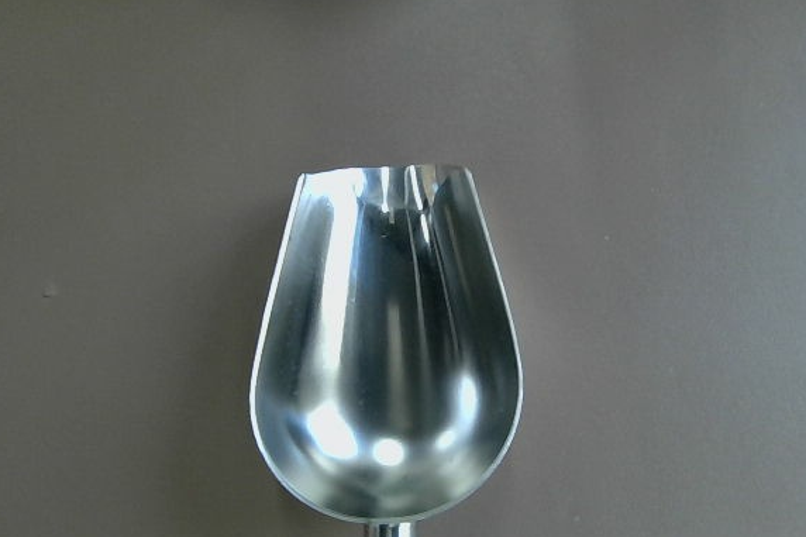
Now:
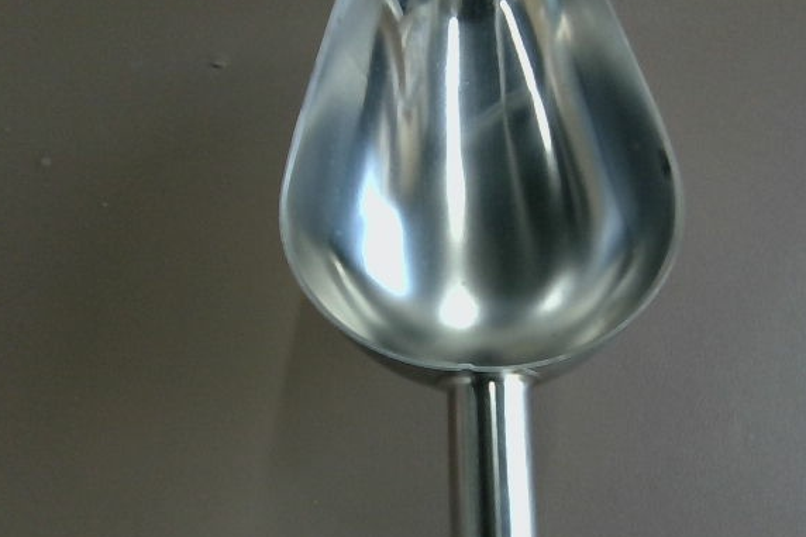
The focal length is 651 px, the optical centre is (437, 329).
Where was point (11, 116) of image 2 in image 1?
out of view
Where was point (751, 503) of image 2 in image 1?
out of view
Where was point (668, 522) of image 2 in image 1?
out of view
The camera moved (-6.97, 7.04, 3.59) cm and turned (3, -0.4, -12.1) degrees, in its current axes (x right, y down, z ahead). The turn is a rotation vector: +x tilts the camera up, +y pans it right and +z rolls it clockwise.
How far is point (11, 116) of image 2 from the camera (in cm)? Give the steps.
Match in image 1: out of view, so can't triangulate
Depth ≈ 25.4 cm
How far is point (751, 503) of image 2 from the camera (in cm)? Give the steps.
Match in image 1: out of view, so can't triangulate
Depth ≈ 21.5 cm
